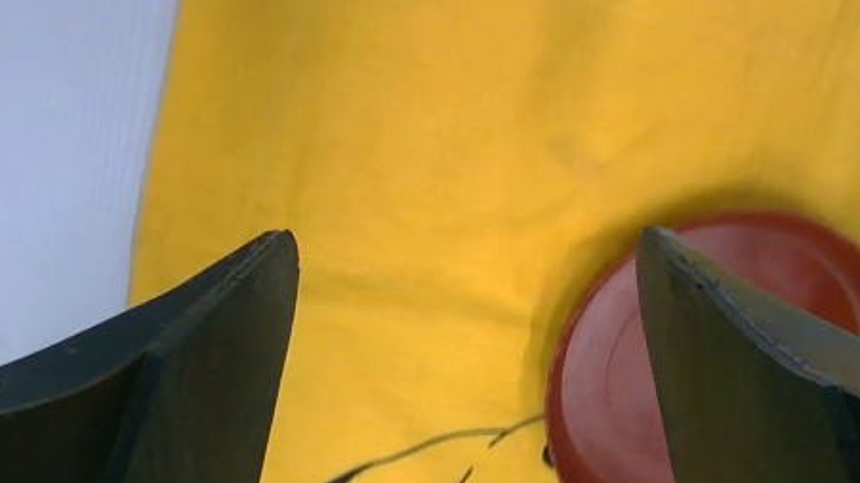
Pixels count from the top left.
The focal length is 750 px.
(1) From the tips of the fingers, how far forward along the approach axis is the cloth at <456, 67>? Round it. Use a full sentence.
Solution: Only counting the approach direction, the cloth at <456, 67> is forward of the fingertip plane by 14 centimeters.
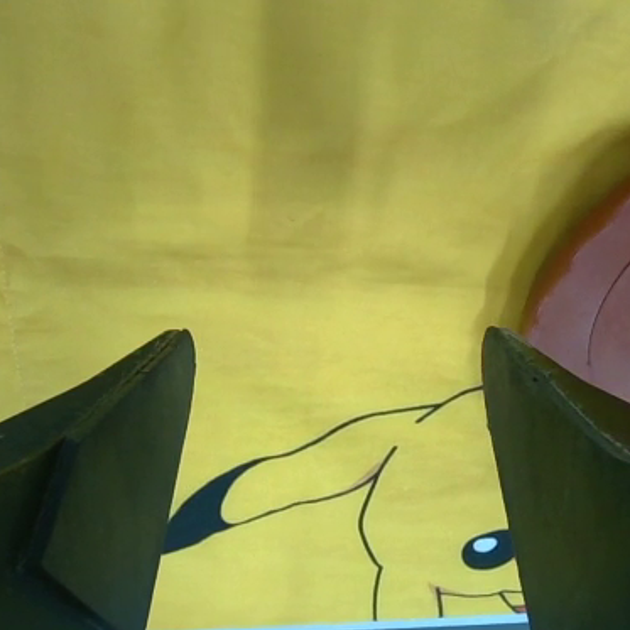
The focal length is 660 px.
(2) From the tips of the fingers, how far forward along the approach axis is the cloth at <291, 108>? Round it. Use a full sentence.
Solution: Only counting the approach direction, the cloth at <291, 108> is forward of the fingertip plane by 5 centimeters.
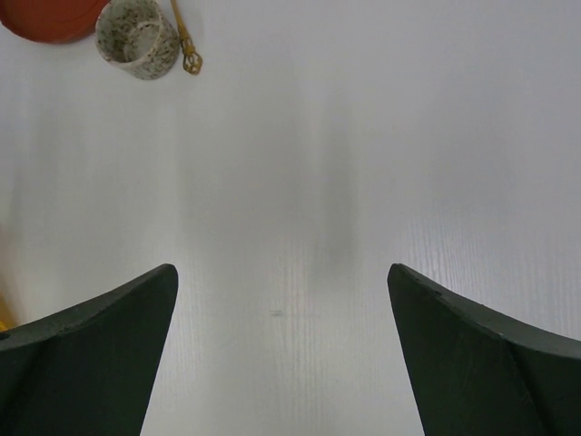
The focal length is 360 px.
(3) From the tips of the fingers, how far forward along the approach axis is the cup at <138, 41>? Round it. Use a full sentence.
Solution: Only counting the approach direction, the cup at <138, 41> is forward of the fingertip plane by 30 centimeters.
